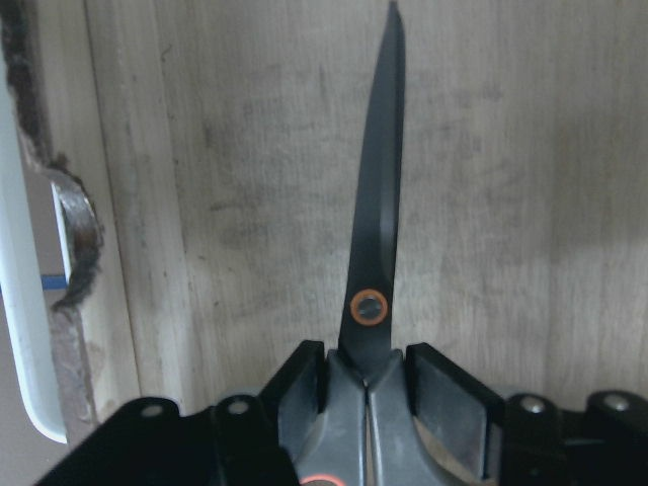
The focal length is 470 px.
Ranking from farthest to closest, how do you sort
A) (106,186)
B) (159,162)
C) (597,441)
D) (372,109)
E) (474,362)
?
(474,362) → (159,162) → (106,186) → (372,109) → (597,441)

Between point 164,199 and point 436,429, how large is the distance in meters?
0.13

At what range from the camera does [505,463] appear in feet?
0.26

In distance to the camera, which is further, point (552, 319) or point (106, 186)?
point (552, 319)

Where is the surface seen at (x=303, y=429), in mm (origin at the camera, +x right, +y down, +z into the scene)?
(-6, 40, 100)

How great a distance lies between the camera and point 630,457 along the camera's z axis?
88mm

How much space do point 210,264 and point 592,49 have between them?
0.18 meters

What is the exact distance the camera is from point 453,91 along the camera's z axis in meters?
0.19

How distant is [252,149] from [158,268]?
2.40 inches

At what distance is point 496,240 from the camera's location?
19.9 cm

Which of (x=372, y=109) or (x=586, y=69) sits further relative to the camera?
(x=586, y=69)

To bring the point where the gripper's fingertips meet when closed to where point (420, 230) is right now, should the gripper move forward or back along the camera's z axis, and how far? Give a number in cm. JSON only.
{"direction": "forward", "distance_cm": 3.9}

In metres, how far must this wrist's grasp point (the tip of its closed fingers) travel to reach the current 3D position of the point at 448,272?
0.06

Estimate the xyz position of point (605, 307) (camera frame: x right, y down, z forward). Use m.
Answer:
(0.118, 0.028, 0.203)

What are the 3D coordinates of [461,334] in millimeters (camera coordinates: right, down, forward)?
(56, 40, 206)

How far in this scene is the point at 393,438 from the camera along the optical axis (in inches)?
5.41

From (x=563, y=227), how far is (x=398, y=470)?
0.12m

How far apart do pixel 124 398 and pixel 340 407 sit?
0.249ft

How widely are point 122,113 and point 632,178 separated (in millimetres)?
199

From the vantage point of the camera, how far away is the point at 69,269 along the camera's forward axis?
16.2 centimetres

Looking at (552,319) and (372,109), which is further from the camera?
(552,319)

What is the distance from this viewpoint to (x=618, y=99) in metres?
0.19

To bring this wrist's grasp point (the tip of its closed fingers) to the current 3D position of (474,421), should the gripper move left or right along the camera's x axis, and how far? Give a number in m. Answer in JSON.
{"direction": "right", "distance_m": 0.020}

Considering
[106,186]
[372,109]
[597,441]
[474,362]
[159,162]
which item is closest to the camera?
[597,441]

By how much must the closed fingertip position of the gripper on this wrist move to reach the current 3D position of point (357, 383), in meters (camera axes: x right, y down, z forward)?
(-0.004, 0.002, -0.022)

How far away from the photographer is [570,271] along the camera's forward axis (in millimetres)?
200

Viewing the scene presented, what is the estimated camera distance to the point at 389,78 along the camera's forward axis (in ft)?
0.41
